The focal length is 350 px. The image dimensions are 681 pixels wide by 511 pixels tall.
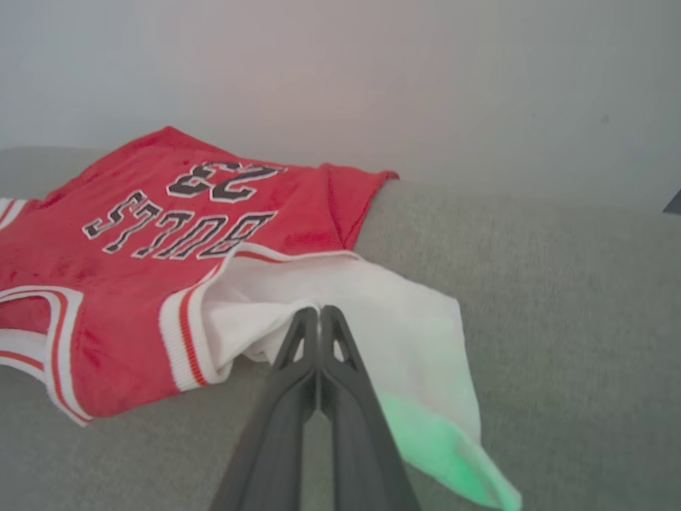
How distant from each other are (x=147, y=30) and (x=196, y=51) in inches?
2.91

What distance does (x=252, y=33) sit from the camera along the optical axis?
420mm

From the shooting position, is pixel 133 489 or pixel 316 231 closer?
pixel 133 489

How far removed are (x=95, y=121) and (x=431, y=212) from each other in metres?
0.643

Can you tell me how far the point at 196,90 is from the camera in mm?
514

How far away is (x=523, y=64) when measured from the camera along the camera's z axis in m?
0.358

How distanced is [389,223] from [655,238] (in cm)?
15.9

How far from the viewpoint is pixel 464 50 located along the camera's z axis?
364 mm

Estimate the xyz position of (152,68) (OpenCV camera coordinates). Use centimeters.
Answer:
(-27.6, -27.4, 50.8)

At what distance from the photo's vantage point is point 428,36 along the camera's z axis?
1.200 feet

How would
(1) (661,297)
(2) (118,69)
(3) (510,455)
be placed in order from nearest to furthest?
(3) (510,455), (1) (661,297), (2) (118,69)

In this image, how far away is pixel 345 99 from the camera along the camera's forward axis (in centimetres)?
44.9

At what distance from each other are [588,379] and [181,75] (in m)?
0.574

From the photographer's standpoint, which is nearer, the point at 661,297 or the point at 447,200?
the point at 661,297

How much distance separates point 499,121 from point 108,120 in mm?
632

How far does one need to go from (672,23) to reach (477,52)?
15.2 centimetres

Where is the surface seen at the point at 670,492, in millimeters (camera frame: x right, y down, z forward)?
(136, 97, 137)

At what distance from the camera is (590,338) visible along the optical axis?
0.182 metres

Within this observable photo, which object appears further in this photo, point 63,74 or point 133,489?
point 63,74

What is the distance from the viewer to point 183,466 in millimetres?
172

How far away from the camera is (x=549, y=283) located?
20.6 centimetres

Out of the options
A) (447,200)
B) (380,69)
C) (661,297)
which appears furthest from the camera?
(380,69)

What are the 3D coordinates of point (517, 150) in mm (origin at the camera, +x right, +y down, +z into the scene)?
(204, -121, 426)
